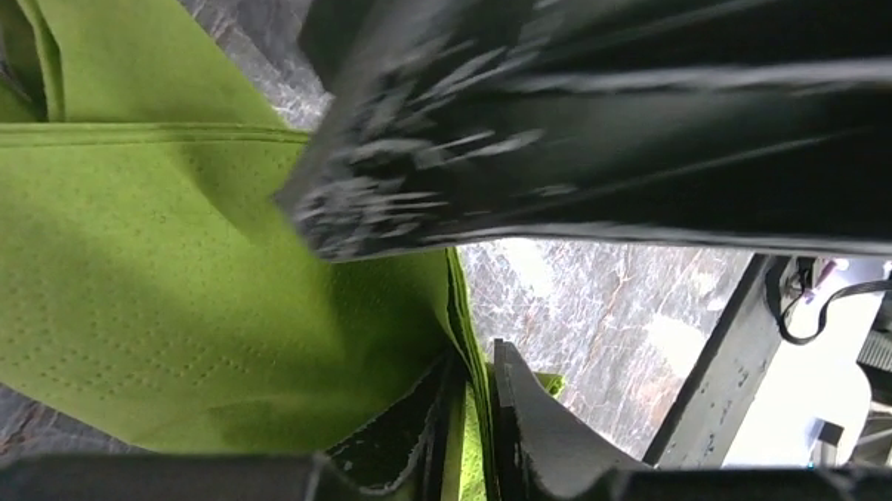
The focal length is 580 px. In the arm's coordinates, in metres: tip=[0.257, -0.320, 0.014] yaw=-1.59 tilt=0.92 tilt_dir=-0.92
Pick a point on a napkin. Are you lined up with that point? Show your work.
Napkin: pixel (193, 268)
Where the gripper would land if lowered vertically: (475, 356)
Gap right in the picture ≈ -0.065 m
Gap up in the picture ≈ 0.042 m
Picture right, in the arm's axes = (cos(yaw), sin(yaw)) = (cos(-1.59), sin(-1.59)) = (-0.019, -1.000)
Picture up, in the arm's axes = (-sin(yaw), cos(yaw)) = (1.000, -0.019)
Move = gap right · picture right + gap up · picture up = -0.065 · (-0.019, -1.000) + 0.042 · (1.000, -0.019) = (0.043, 0.064) m
New position = tip + move = (0.257, -0.320) + (0.043, 0.064) = (0.300, -0.256) m
Length of the move = √(0.043² + 0.064²) = 0.077 m
Lined up (within 0.02 m)? 0.077 ≥ 0.02, so no
